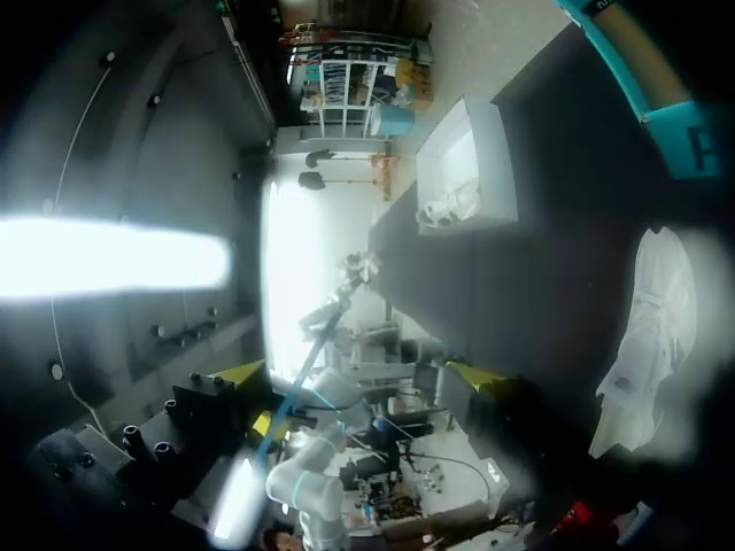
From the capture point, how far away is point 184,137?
2259mm

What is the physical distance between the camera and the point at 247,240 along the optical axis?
4646 mm

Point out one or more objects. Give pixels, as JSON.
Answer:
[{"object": "shoe", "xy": [654, 333]}]

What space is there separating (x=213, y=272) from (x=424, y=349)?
3571mm

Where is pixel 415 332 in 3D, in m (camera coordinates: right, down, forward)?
(0.829, 0.798, 3.499)

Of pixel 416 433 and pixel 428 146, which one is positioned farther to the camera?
pixel 416 433

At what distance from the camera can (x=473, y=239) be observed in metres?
0.605

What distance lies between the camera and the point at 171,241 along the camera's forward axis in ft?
8.137

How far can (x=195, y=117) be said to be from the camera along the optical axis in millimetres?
2357

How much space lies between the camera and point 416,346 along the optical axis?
7.933 feet

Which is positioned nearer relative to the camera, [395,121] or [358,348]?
[395,121]

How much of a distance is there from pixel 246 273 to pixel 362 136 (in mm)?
3808

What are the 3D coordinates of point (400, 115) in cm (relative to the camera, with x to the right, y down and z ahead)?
(60.9, -244.6, 300.1)

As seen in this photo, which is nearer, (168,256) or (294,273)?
(168,256)

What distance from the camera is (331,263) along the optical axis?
4.819 metres

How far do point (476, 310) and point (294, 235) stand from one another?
4.539 m

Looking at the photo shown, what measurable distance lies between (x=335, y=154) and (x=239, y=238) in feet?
8.745

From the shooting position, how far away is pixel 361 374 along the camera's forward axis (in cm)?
212.1
